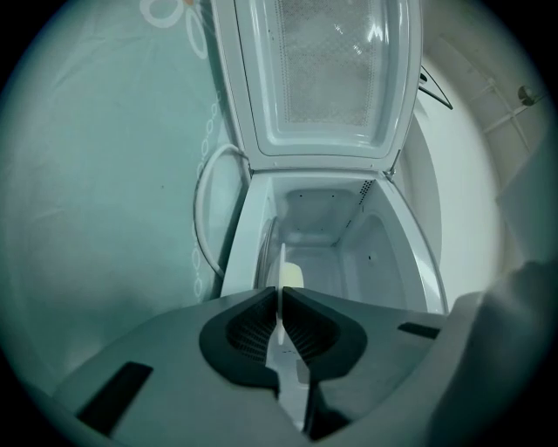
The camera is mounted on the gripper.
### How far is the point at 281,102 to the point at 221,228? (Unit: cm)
Approximately 17.2 cm.

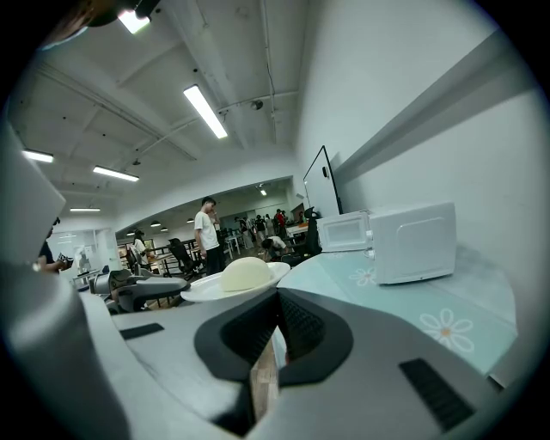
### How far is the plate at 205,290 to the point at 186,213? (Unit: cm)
Approximately 585.5 cm.

